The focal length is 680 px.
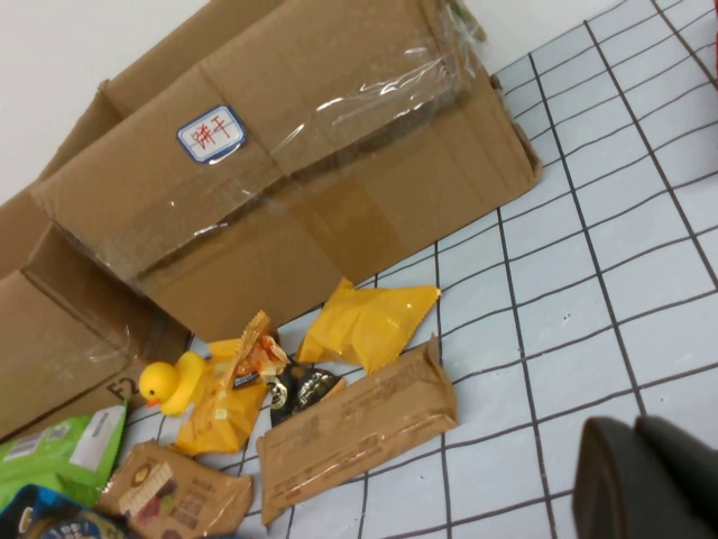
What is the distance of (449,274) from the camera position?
1.482 feet

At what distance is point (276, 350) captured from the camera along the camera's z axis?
46.2 centimetres

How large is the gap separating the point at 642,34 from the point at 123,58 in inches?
17.14

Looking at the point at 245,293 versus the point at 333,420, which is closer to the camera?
the point at 333,420

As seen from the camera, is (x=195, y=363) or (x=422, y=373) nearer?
(x=422, y=373)

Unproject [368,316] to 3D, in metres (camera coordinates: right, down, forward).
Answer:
(0.008, 0.020, 0.428)

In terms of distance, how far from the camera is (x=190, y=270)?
47.7cm

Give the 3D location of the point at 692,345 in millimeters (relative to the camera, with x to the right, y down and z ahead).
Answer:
(156, 28, 317)

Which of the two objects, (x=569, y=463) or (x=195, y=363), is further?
(x=195, y=363)

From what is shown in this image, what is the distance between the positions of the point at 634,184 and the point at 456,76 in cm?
12.6

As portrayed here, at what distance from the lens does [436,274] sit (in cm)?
45.9

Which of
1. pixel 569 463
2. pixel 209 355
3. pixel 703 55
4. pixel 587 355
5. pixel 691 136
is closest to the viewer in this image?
pixel 569 463

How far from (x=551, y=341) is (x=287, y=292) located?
0.676ft

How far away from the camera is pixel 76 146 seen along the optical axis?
49.7cm

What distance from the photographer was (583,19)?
0.587 m

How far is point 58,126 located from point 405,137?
0.392 m

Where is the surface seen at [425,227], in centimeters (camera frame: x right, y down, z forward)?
(4.9, -4.0, 47.4)

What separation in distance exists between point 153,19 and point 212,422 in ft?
1.180

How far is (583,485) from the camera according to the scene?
4.51 inches

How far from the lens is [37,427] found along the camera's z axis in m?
0.550

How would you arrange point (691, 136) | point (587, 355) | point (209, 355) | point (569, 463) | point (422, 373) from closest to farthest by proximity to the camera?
point (569, 463) → point (587, 355) → point (422, 373) → point (691, 136) → point (209, 355)

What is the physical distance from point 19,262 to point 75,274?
246mm

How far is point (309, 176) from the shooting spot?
436 millimetres
